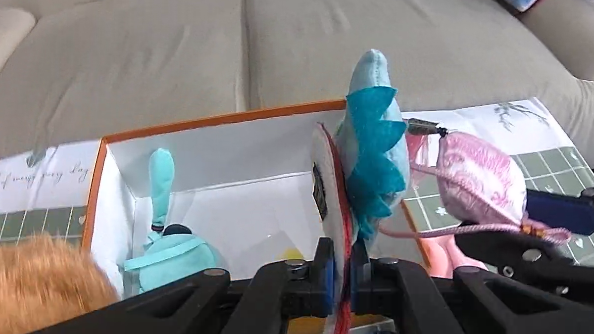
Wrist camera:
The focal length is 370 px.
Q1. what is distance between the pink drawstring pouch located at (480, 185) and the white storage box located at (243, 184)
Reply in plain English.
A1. The estimated distance from the white storage box located at (243, 184) to the pink drawstring pouch located at (480, 185) is 34.9 centimetres.

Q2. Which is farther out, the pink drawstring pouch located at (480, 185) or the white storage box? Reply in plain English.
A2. Of the pink drawstring pouch located at (480, 185) and the white storage box, the one sitting further away is the white storage box.

